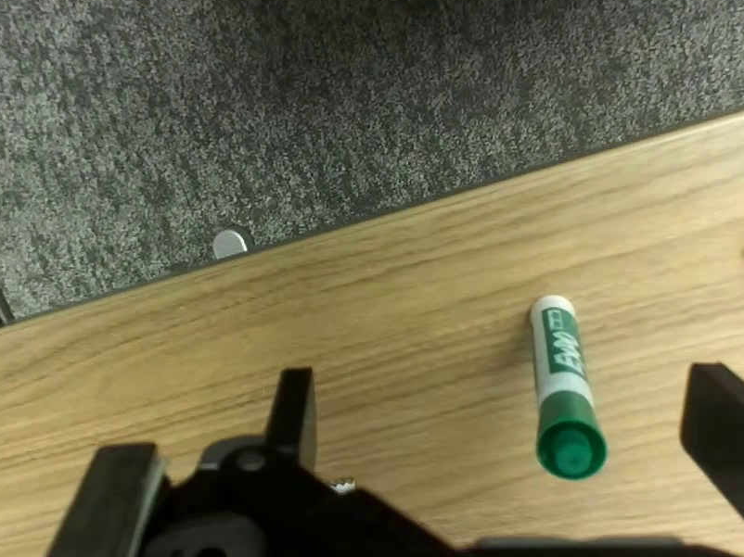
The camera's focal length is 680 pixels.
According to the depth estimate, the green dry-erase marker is 18.7 centimetres from the camera.
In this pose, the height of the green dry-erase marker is 11.9 centimetres.
